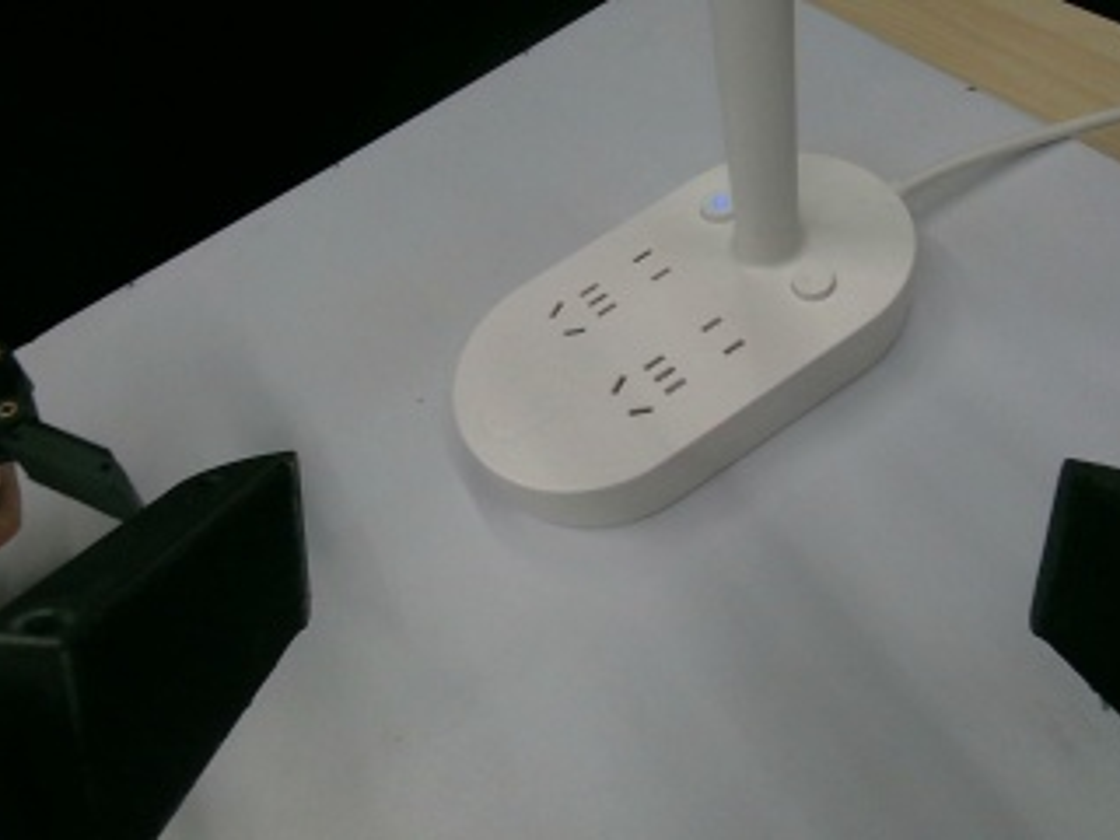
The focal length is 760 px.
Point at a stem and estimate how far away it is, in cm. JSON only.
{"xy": [757, 120], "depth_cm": 21.9}
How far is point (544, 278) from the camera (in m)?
0.293
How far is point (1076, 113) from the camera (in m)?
0.338
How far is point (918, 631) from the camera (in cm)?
22.2
